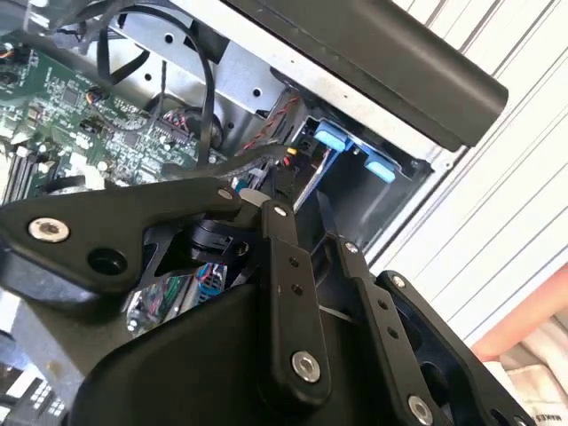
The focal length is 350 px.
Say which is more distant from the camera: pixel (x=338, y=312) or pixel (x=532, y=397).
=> It would be pixel (x=532, y=397).
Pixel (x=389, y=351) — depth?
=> Its depth is about 7.6 cm.
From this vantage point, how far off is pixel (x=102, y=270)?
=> It's 6.9 cm away.
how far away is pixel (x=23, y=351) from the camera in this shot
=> Approximately 7.1 cm.
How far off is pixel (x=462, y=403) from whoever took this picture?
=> Looks like 8.3 cm.
